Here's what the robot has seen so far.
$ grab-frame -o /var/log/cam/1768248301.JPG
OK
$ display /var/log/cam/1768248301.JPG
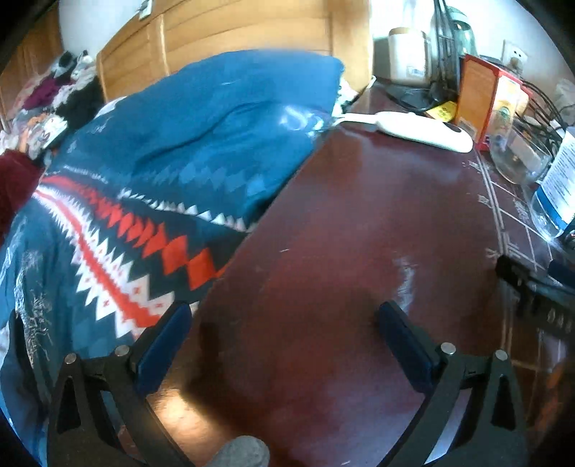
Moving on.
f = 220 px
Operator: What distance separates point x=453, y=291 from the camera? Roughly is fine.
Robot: roughly 12 cm
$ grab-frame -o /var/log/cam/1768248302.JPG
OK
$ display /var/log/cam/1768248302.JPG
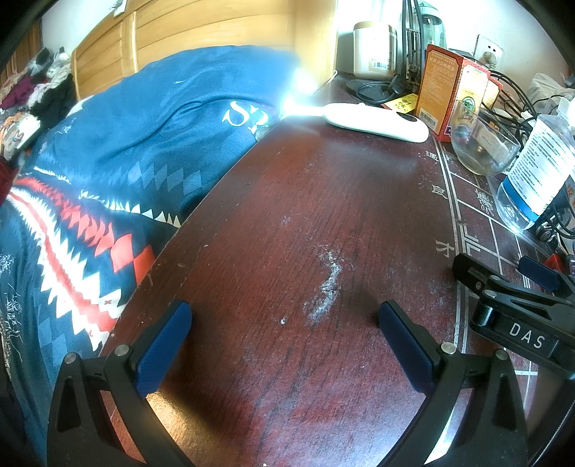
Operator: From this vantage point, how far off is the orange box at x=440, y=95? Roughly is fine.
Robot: roughly 22 cm
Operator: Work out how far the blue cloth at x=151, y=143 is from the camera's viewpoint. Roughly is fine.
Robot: roughly 21 cm
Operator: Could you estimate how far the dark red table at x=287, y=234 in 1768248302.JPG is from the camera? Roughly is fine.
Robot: roughly 15 cm
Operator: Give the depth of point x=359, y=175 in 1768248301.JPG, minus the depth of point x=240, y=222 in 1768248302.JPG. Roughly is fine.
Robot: 3 cm
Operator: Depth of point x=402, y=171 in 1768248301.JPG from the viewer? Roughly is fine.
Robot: roughly 19 cm
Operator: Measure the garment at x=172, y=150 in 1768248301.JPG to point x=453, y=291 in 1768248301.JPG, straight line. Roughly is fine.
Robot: roughly 33 cm
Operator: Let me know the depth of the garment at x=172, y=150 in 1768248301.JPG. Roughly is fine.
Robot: roughly 25 cm
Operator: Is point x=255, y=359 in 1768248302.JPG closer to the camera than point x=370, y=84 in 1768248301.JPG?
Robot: yes
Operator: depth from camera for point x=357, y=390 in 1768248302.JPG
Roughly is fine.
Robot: roughly 9 cm
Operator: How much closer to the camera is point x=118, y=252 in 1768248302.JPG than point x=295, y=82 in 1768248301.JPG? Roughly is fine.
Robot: 5 cm
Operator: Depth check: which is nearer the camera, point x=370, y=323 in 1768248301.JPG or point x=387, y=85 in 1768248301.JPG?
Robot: point x=370, y=323 in 1768248301.JPG
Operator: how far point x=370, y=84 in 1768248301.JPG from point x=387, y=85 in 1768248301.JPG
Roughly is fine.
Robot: roughly 4 cm
